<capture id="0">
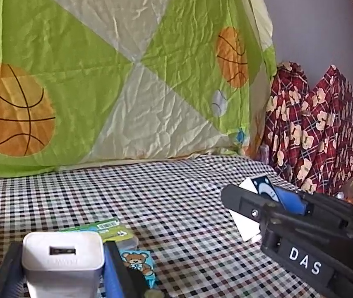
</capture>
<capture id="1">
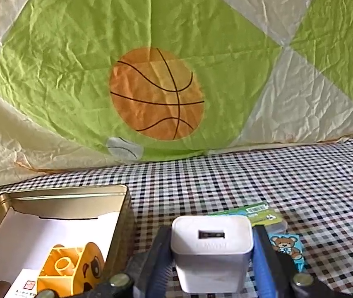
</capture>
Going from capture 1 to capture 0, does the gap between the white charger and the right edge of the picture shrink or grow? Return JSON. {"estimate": "grow"}
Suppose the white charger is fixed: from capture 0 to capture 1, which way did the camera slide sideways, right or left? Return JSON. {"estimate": "left"}
